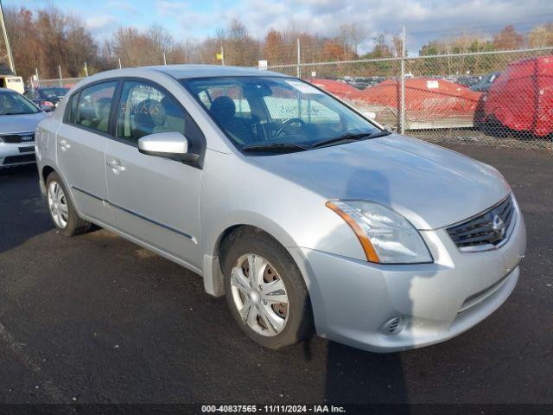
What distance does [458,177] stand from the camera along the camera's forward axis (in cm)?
291

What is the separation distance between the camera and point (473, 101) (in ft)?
36.6

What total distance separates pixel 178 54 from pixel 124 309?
22.4 metres

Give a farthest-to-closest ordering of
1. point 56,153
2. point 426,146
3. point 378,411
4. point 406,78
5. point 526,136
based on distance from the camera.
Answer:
point 406,78 > point 526,136 > point 56,153 > point 426,146 > point 378,411

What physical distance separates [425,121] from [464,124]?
90cm

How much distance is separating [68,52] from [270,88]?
61.1 metres

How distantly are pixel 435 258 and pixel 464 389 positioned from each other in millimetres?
738

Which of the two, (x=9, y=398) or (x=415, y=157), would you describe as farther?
(x=415, y=157)

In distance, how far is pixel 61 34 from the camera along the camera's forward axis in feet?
192

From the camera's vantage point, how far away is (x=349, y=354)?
288 cm

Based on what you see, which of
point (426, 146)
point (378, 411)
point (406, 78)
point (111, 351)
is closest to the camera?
point (378, 411)

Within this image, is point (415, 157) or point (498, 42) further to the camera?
point (498, 42)

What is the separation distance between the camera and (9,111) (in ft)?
29.2

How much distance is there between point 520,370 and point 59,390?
2.51 metres

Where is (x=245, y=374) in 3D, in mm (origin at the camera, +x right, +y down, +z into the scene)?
(-172, 940, 2723)

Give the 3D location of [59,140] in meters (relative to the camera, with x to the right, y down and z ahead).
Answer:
(-2.07, -0.64, 4.62)

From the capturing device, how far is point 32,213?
19.7ft

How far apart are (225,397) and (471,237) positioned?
154 centimetres

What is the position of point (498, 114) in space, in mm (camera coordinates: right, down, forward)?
(4694, -1960, 10219)

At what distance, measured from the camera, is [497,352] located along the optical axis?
9.35 ft

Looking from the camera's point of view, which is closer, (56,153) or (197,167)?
(197,167)

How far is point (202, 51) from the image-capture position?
77.3 feet

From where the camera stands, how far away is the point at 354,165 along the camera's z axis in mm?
2918
